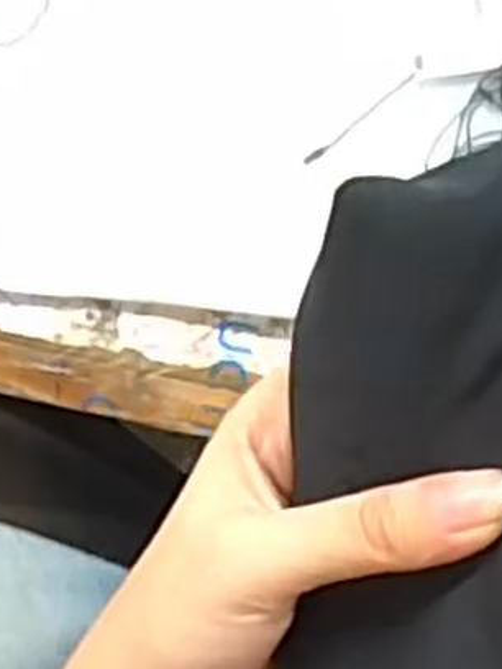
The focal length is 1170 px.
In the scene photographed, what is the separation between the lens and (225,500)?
274mm

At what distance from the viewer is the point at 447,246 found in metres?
0.23

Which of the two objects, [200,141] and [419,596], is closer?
[419,596]

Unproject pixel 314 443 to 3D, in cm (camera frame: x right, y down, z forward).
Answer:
(1.5, 2.5, 27.0)

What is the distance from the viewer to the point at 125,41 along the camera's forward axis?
1.289 ft

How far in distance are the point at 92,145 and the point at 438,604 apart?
0.21 metres

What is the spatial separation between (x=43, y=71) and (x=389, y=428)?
0.20 meters

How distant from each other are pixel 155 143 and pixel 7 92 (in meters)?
0.05

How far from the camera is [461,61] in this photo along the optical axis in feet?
1.23

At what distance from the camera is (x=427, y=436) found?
248 millimetres

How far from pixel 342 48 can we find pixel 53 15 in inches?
3.81

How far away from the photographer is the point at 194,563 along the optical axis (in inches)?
10.14

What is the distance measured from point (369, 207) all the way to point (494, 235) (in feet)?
0.09

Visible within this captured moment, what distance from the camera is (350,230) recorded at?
0.24m

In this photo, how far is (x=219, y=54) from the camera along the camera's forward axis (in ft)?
1.27

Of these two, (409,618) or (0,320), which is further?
(0,320)

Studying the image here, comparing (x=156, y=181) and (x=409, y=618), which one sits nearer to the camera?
(x=409, y=618)

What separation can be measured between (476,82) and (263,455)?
15.9cm

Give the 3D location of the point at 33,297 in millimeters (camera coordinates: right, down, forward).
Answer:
(-72, -12, 387)

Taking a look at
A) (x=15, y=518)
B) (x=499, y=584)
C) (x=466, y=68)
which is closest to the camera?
(x=499, y=584)

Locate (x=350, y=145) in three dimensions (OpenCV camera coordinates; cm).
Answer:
(3.2, -6.0, 37.9)

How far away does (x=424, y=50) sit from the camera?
1.240ft

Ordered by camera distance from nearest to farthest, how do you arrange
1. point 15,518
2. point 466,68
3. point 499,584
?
1. point 499,584
2. point 466,68
3. point 15,518
